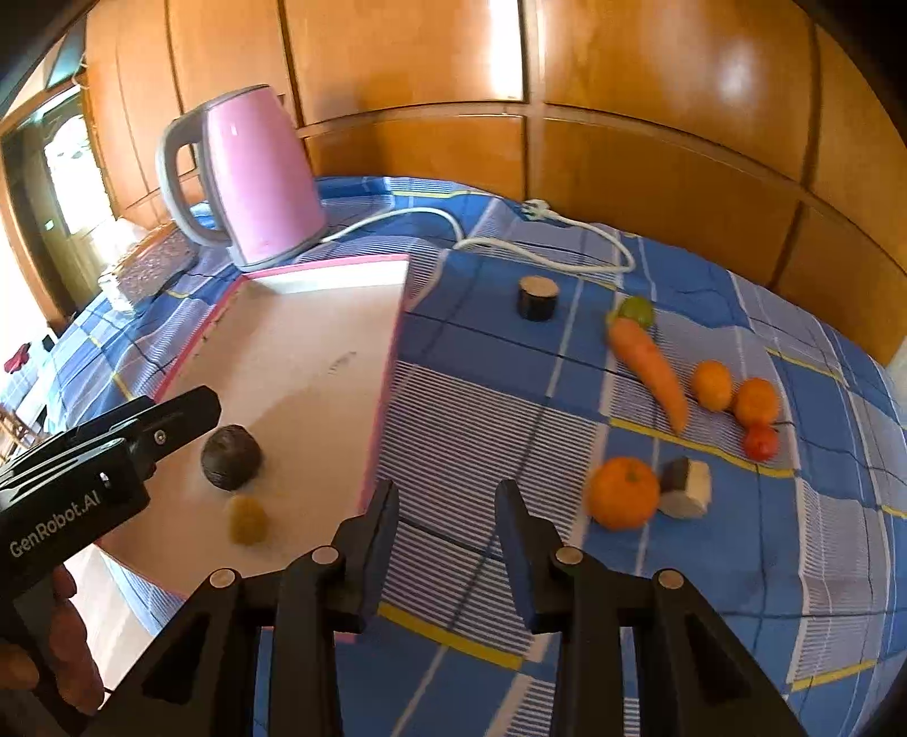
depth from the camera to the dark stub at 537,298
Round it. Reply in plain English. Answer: The dark stub at 537,298 appears at a camera distance of 26 centimeters.
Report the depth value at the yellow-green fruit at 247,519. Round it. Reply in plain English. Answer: From where the picture was taken, the yellow-green fruit at 247,519 is about 15 centimeters away.
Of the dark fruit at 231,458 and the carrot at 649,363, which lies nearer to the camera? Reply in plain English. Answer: The dark fruit at 231,458 and the carrot at 649,363 differ in depth, and the closer of them is the dark fruit.
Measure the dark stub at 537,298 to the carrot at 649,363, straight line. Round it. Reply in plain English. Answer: The 3D distance between the dark stub at 537,298 and the carrot at 649,363 comes to 10 centimeters.
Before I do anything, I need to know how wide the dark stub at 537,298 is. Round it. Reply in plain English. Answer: The physical width of the dark stub at 537,298 comes out to 3 centimeters.
